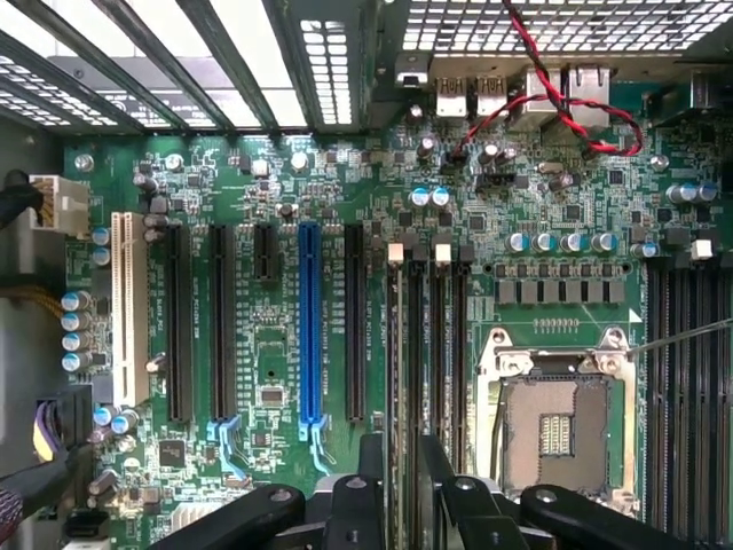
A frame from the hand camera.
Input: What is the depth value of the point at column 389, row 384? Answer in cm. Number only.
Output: 21.3
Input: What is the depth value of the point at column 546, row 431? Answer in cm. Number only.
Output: 21.3
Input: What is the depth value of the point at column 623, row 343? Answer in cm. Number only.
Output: 21.4
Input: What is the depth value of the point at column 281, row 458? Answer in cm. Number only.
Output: 21.3
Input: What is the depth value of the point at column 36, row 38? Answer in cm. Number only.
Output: 12.7
